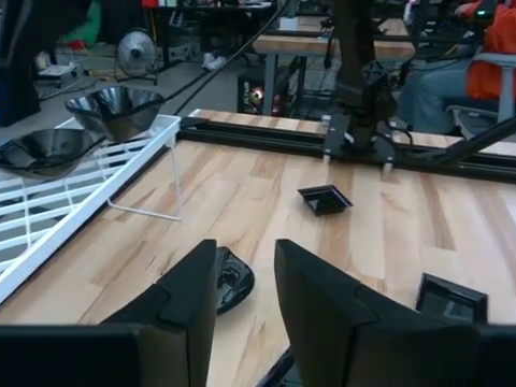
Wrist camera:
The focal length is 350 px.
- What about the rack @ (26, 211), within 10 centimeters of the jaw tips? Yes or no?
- no
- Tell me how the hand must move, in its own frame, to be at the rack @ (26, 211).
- 17.1 centimeters to the left, 5.6 centimeters down, 17.3 centimeters forward
